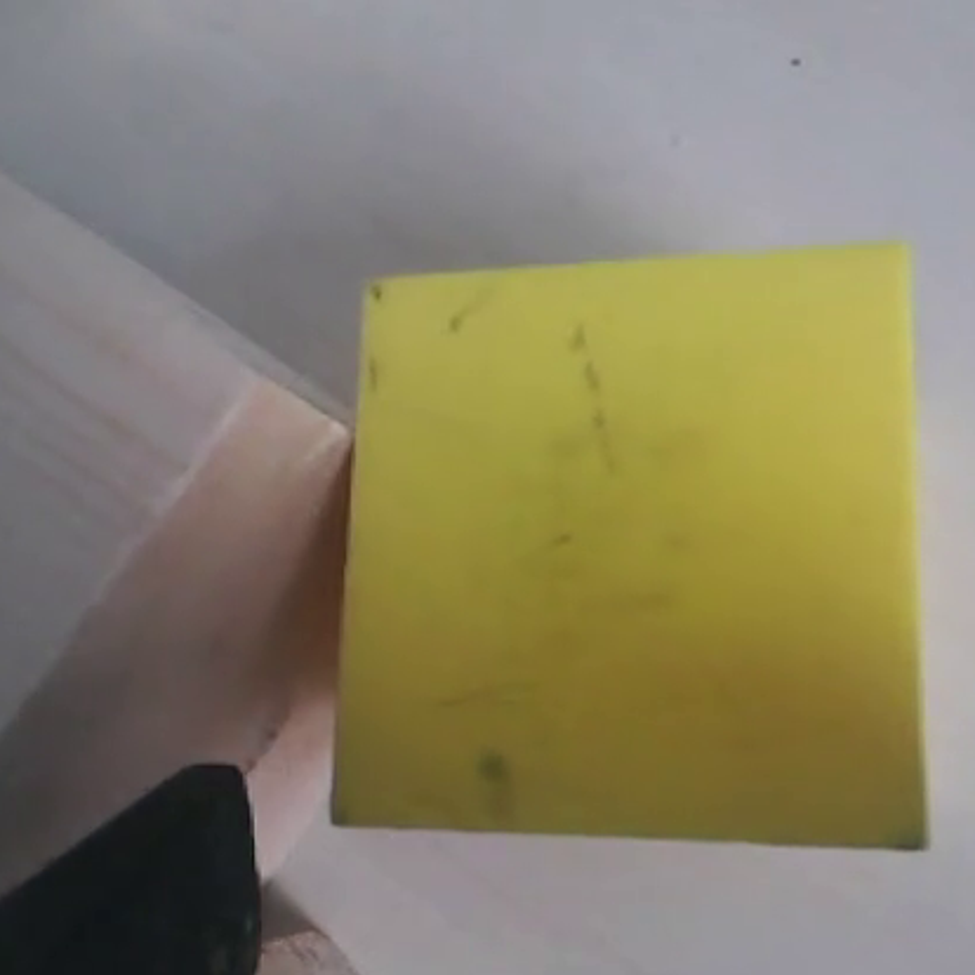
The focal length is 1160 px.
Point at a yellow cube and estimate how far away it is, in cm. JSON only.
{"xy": [632, 542], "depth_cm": 11.7}
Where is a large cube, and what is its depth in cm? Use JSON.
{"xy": [31, 472], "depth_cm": 11.4}
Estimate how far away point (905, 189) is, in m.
0.182
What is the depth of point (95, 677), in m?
0.118
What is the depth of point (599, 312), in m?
0.122
